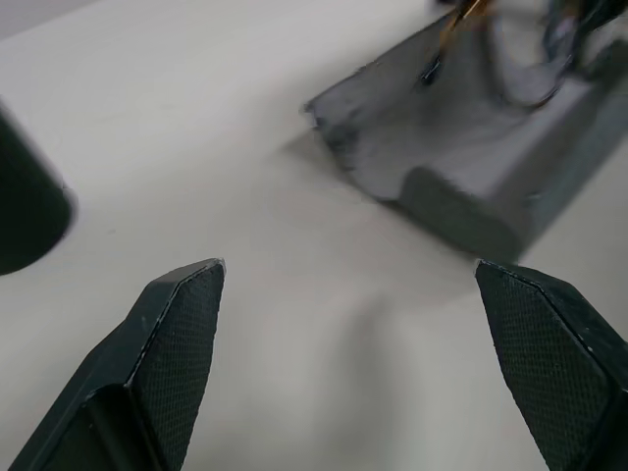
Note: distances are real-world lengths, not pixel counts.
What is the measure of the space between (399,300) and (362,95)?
0.363 ft

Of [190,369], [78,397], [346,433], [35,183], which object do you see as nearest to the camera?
[78,397]

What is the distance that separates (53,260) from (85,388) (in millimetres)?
167

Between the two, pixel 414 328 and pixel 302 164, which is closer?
pixel 414 328

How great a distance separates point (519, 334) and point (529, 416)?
0.054ft

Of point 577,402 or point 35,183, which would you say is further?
point 35,183

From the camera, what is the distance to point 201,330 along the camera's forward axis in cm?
8.4

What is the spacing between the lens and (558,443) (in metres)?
0.068

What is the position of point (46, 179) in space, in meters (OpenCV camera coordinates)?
(-0.135, -0.029, 0.192)

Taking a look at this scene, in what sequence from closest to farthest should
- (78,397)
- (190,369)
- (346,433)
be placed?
(78,397) → (190,369) → (346,433)

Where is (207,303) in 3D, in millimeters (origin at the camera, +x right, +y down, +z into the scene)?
(-25, 16, 90)

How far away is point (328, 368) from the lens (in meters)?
0.136

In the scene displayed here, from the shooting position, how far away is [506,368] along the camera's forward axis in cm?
8.8

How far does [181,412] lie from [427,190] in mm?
127

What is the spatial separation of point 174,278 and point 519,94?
21.7 centimetres

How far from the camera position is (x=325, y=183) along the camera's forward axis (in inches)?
7.80

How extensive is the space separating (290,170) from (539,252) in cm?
12.4

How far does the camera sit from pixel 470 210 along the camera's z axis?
0.149 metres

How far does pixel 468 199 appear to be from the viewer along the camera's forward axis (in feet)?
0.483

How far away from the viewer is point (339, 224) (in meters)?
0.181

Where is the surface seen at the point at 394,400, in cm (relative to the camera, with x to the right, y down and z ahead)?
(2.6, 5.4, 12.7)

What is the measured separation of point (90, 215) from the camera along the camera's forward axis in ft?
0.679

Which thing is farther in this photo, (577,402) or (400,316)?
(400,316)
